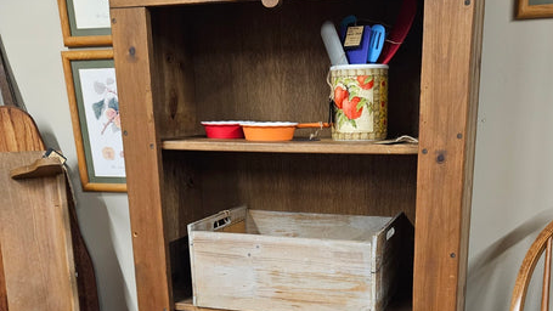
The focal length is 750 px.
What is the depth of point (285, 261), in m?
1.45
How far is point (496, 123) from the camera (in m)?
1.58
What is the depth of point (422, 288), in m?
1.37
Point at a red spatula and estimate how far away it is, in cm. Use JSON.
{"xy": [399, 28], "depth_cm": 143.3}
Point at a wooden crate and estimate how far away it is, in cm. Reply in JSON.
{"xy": [294, 263], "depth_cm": 144.4}
